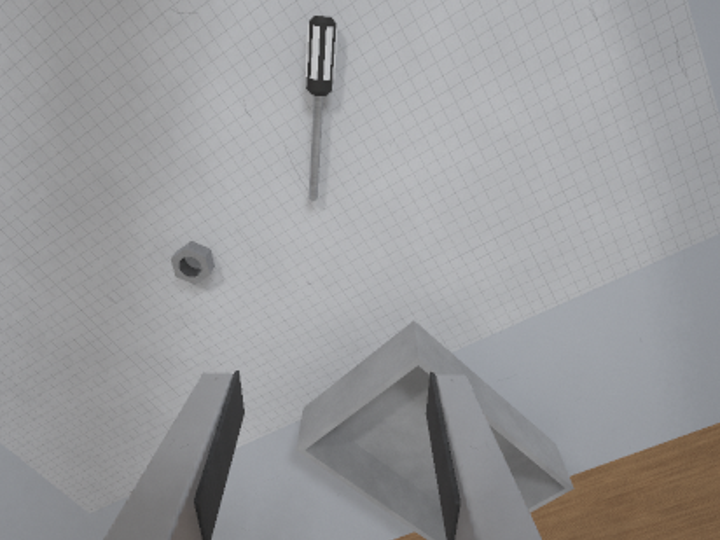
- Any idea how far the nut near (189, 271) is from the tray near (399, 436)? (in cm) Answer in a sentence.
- The distance from the nut near (189, 271) to the tray near (399, 436) is 23.2 cm.
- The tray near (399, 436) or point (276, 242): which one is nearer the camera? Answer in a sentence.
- Of the two, the tray near (399, 436) and point (276, 242), the one nearest the camera is point (276, 242).
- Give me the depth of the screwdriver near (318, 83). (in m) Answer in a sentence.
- The estimated depth of the screwdriver near (318, 83) from the camera is 0.299 m.
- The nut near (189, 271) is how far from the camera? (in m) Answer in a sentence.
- The nut near (189, 271) sits 0.373 m from the camera.
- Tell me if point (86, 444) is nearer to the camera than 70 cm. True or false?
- true
